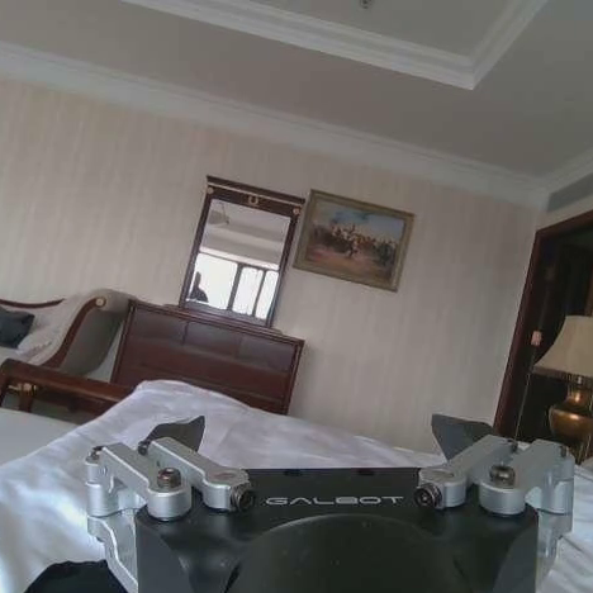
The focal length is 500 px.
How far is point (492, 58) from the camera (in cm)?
256.6
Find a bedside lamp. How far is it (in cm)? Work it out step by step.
Position in the image: (584, 355)
Opposite edges: (568, 317), (592, 431)
Span in pixels = √((592 − 568)² + (431 − 317)²) = 116 px
Real span ≈ 56.2 cm
Distance = focal length × real span ÷ span in pixels = 500 × 56.2 ÷ 116 = 242.2 cm
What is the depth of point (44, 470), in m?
0.73
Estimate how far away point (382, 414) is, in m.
3.72
